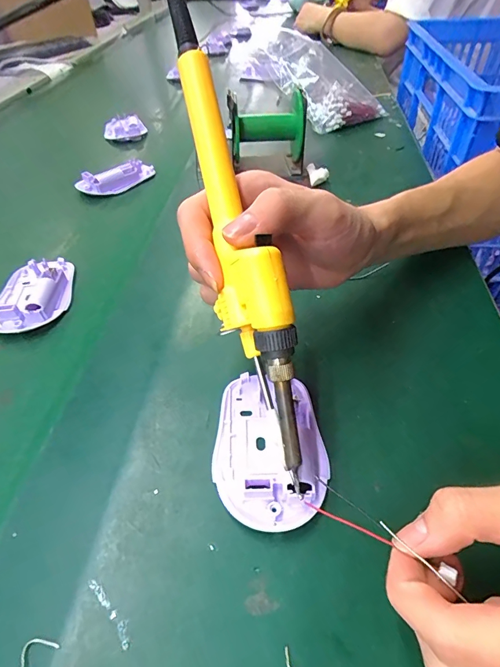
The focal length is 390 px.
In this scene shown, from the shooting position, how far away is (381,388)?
10.38 inches

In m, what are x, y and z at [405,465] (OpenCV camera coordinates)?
(0.089, 0.075, 0.223)

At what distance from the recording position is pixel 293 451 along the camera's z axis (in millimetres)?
186

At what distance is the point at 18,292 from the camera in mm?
335

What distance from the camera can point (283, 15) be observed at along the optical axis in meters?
1.272

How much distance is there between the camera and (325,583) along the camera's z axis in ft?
0.602

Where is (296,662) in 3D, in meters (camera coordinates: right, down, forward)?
(0.019, 0.136, 0.163)

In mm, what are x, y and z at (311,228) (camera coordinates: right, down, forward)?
(31, -53, 197)

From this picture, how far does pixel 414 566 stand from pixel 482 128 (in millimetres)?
522

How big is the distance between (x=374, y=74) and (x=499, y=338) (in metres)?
0.720

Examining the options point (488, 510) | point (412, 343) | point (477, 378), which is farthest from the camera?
point (412, 343)

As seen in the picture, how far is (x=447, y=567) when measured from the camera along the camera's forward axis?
16.3cm

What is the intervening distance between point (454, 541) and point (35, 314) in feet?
0.986

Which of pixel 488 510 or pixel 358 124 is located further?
pixel 358 124

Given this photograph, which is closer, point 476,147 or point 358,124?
point 476,147

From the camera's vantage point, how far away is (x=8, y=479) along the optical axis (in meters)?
0.220

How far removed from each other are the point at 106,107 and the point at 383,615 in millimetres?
1170

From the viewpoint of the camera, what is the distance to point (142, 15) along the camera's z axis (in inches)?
48.47

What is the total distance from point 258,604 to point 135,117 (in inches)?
25.10

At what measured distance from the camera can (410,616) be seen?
0.468 feet

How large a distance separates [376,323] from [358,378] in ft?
0.196

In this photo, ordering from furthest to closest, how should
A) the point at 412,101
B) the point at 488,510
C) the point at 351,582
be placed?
the point at 412,101
the point at 351,582
the point at 488,510
